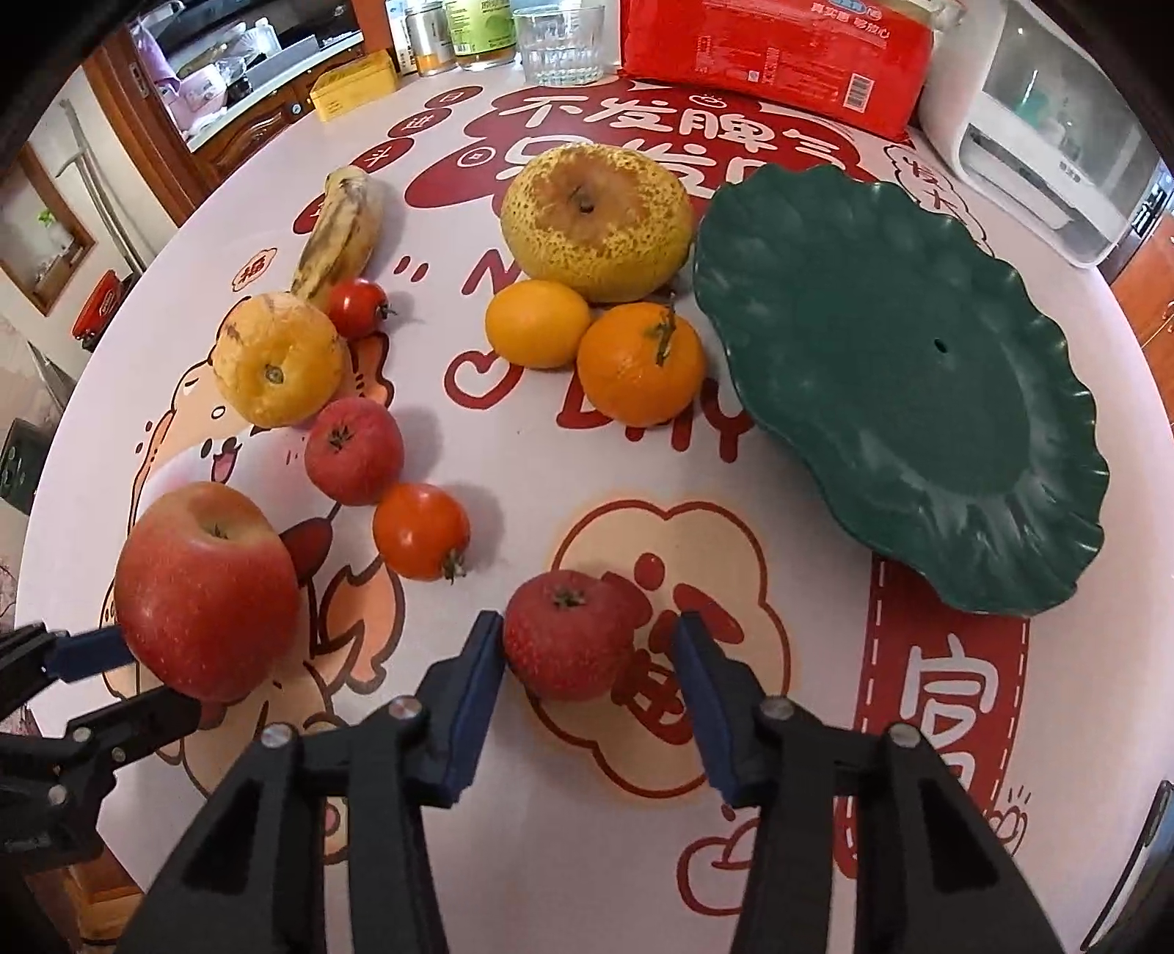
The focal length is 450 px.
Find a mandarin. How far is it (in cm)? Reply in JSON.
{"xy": [640, 362], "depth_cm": 12.1}
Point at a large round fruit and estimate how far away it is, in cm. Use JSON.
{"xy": [596, 219], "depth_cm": 12.6}
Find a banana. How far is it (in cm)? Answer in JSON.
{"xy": [340, 231], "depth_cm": 15.7}
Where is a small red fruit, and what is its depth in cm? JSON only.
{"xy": [569, 635], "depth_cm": 9.9}
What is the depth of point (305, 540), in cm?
13.9
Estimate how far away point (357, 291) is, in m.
0.151
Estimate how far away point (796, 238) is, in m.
0.163
